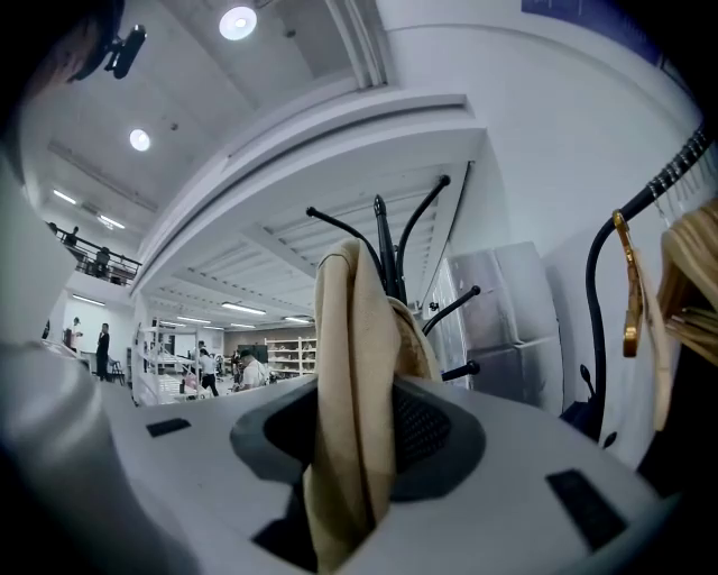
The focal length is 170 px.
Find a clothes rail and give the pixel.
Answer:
(597,329)

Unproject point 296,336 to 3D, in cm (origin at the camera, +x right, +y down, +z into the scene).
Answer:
(-221.5, 174.3, 565.6)

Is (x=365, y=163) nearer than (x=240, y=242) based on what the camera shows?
Yes

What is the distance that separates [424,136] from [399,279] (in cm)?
90.0

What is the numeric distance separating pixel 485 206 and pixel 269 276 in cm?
311.5

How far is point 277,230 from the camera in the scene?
1.715 metres

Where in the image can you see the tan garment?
(350, 370)

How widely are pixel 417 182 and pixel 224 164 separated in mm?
3653

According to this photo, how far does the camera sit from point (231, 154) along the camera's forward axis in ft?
7.765

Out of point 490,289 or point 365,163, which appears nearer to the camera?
point 490,289

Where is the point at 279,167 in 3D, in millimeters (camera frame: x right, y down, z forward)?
(-522, -784, 917)

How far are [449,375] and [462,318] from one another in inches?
12.47

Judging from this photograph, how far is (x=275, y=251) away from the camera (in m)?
1.778

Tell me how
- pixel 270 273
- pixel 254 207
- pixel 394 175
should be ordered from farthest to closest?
1. pixel 270 273
2. pixel 394 175
3. pixel 254 207

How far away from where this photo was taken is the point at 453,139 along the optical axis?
0.679 metres

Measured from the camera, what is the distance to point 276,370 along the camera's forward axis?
225.98 inches

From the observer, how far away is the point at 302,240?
1.961m

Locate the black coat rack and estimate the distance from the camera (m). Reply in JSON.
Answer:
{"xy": [386, 243], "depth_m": 0.352}

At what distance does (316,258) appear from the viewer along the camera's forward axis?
2.407m

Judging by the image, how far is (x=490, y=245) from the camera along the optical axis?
0.903m
